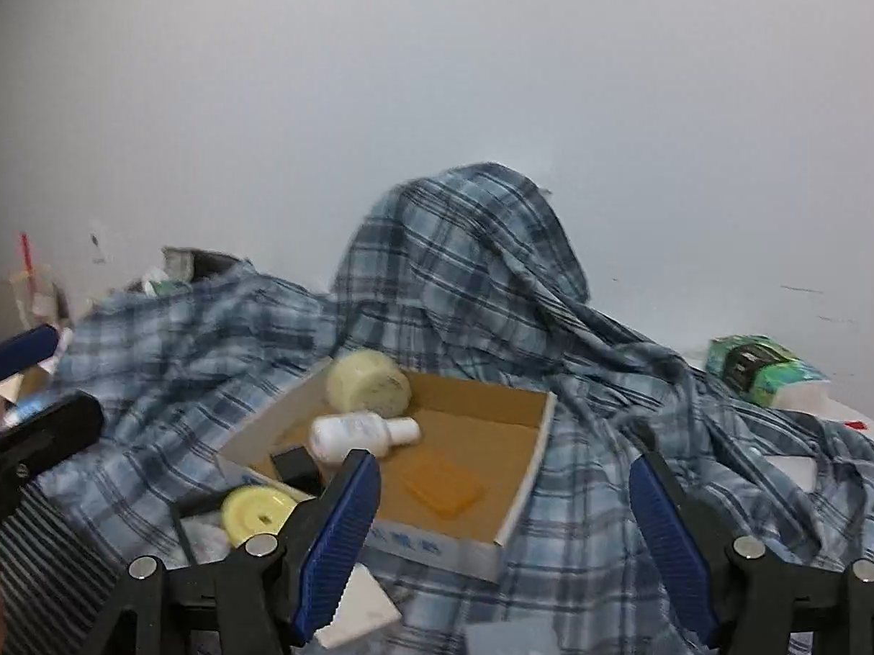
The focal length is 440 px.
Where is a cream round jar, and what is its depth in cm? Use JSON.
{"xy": [368, 381], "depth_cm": 36.1}
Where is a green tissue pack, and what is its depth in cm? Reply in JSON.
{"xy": [762, 366], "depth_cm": 42.4}
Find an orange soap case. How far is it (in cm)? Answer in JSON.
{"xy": [442, 482], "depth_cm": 32.3}
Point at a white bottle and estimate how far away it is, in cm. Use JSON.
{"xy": [359, 434], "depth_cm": 33.5}
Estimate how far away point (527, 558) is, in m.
0.27
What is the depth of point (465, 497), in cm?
31.0
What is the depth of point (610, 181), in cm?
51.2
